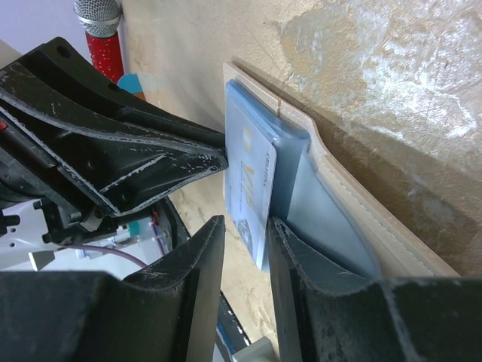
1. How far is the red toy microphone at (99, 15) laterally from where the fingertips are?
17.0 centimeters to the left or so.
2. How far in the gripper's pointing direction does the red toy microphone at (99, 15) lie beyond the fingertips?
Roughly 28.8 centimeters.
